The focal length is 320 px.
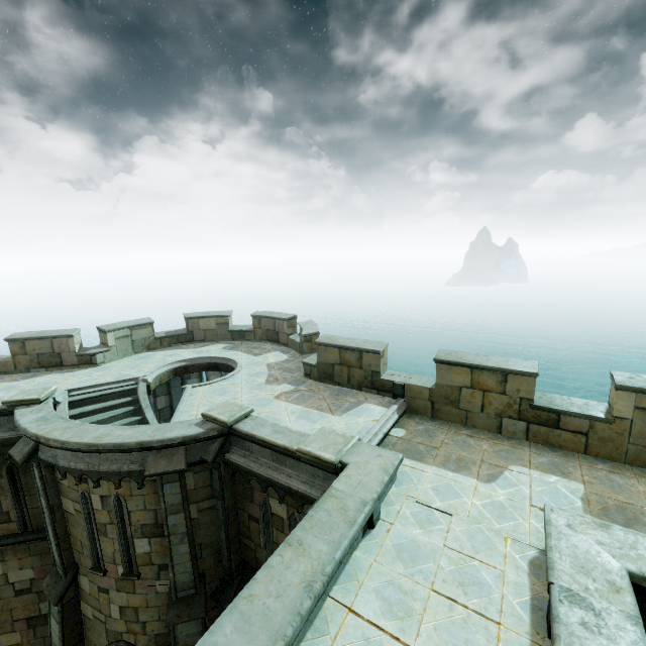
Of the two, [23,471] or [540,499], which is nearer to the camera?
[540,499]

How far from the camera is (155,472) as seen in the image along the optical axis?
7.50 m

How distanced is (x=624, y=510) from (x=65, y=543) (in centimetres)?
1352

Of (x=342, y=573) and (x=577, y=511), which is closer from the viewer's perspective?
(x=342, y=573)

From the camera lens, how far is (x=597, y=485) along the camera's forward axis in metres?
6.47

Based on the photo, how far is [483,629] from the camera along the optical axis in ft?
13.3

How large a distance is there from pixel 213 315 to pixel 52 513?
31.7 feet

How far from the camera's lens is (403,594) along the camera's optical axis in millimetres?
4484

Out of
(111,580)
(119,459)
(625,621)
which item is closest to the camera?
(625,621)

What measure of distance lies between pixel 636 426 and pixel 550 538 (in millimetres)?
4156

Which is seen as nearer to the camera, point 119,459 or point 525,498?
point 525,498

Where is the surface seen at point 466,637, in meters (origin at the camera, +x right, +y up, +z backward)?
(1.77, -3.87, -3.97)

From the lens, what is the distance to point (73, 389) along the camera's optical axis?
10.9m

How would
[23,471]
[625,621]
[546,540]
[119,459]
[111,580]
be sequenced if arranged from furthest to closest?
[23,471], [111,580], [119,459], [546,540], [625,621]

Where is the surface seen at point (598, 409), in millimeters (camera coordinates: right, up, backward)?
(6254, -1962, -7344)

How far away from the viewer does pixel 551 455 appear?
745cm

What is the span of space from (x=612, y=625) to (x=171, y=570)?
9.22 metres

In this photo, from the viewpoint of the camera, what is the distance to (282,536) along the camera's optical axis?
827 centimetres

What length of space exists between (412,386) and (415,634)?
5.93 m

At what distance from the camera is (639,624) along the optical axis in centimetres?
354

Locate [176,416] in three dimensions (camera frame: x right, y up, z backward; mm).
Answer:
(-4010, -2550, -8820)

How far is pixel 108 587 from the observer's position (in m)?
9.02

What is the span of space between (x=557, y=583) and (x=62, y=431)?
406 inches
